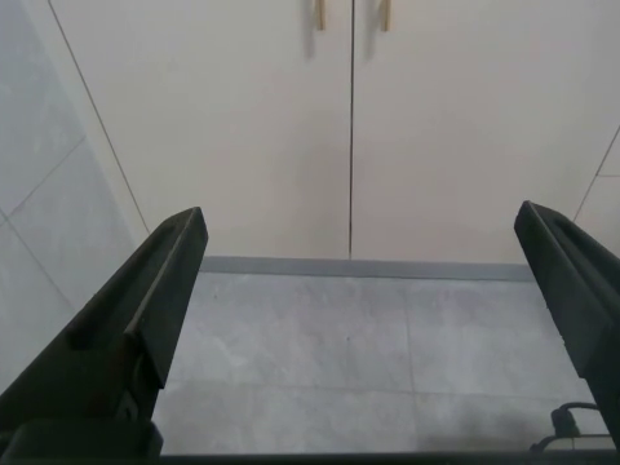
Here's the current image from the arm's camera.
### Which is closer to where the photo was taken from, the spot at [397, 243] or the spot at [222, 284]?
The spot at [397, 243].

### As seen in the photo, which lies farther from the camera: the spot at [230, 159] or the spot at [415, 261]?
The spot at [415, 261].

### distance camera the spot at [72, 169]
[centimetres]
68.9 cm.

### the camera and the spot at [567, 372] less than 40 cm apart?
No.

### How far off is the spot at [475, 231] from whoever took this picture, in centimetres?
79.9 cm.

